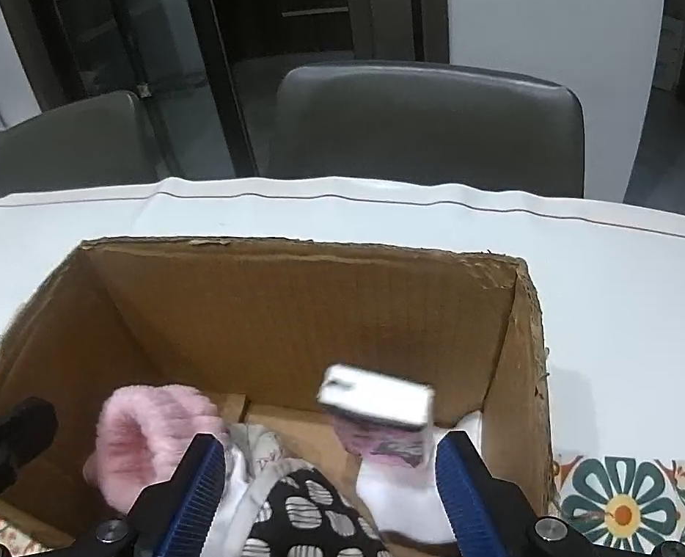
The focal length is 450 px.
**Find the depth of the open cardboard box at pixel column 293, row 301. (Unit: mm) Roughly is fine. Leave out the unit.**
216

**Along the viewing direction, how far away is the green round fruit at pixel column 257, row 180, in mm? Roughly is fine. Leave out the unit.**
Not in view.

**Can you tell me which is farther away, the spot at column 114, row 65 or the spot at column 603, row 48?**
spot at column 114, row 65

